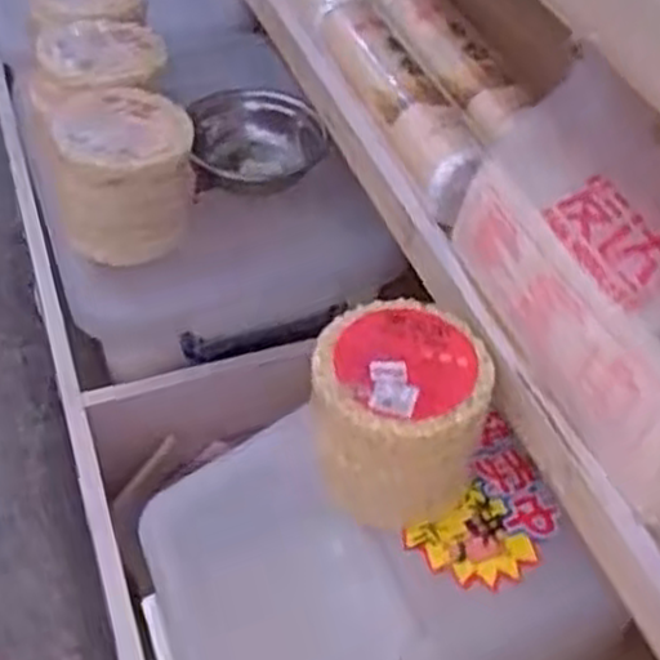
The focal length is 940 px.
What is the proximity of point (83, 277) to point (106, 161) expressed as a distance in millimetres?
136

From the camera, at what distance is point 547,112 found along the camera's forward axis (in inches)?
24.65

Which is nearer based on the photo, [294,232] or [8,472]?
[294,232]

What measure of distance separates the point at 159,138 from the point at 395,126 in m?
0.195

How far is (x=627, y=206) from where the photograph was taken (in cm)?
56.3

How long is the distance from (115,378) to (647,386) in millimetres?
496

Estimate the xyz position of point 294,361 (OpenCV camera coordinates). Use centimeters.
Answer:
(-3.3, 2.9, 89.9)

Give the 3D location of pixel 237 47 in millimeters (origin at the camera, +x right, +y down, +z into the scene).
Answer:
(-110, -337, 1103)

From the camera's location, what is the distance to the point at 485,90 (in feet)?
2.455

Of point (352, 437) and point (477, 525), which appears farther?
point (477, 525)

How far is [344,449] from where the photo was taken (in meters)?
0.604

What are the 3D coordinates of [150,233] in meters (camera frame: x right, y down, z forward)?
(-0.156, -0.084, 0.818)

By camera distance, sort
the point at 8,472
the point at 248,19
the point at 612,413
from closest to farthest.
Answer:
the point at 612,413, the point at 248,19, the point at 8,472

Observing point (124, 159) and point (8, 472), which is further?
point (8, 472)

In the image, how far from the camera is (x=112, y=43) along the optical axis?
0.864 meters

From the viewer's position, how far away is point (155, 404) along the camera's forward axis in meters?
0.867

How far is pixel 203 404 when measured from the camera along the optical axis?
88.1 centimetres

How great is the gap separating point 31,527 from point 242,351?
3.555 ft

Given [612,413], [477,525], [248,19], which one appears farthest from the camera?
[248,19]

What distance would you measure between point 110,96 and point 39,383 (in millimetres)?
1143

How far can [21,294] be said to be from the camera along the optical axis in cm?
187.7

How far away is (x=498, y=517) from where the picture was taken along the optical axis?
665mm

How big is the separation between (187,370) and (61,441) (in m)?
1.051
